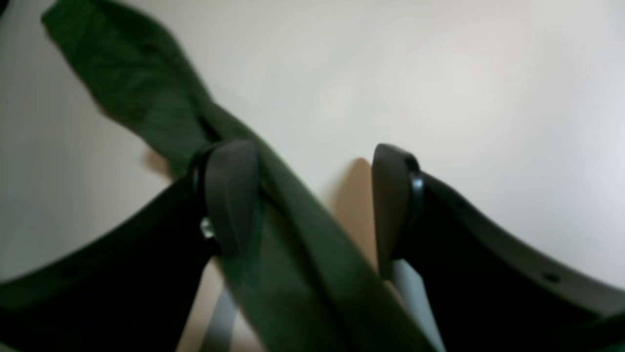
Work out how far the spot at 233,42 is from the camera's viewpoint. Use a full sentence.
Seen from the camera, the spot at 233,42 lies at a depth of 160 mm.
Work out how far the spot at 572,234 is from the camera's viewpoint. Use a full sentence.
Seen from the camera, the spot at 572,234 lies at a depth of 96 mm.
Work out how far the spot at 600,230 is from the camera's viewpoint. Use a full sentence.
Seen from the camera, the spot at 600,230 lies at a depth of 93 mm.
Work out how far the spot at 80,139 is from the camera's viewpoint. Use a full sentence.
Seen from the camera, the spot at 80,139 lies at a depth of 189 mm.
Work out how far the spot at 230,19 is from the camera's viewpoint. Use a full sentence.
Seen from the camera, the spot at 230,19 lies at a depth of 164 mm.
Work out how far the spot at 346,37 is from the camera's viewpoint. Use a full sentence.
Seen from the camera, the spot at 346,37 lies at a depth of 137 mm.
